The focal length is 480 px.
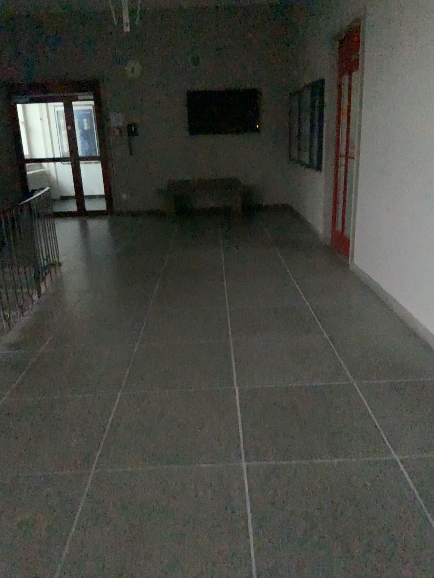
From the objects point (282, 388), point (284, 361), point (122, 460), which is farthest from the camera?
point (284, 361)

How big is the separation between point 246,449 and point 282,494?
33cm

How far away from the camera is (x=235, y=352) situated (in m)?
3.28

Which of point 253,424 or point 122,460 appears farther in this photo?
point 253,424

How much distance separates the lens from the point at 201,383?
289 cm

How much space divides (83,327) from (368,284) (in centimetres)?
256

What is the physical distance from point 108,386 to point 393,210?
2.57m

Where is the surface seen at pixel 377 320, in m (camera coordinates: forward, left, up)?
(3.67, -1.23, -0.29)

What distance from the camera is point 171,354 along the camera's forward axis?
3289 millimetres

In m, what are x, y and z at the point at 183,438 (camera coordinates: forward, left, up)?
(2.39, 0.16, -0.77)

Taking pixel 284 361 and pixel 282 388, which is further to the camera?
pixel 284 361

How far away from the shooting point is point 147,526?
1.86 m

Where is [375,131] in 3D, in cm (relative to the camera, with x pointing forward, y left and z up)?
(422, -139, 133)

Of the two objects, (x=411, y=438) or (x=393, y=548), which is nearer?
(x=393, y=548)

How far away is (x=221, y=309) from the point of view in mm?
4055

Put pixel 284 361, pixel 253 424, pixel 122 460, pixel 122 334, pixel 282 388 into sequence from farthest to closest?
pixel 122 334, pixel 284 361, pixel 282 388, pixel 253 424, pixel 122 460

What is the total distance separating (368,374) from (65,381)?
6.09 ft

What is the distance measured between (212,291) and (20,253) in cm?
172

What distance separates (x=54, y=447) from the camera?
7.76ft

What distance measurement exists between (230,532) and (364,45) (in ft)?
14.3

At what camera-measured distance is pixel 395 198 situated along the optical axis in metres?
3.81

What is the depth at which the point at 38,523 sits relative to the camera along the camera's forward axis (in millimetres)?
1891

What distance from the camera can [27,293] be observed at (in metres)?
4.17
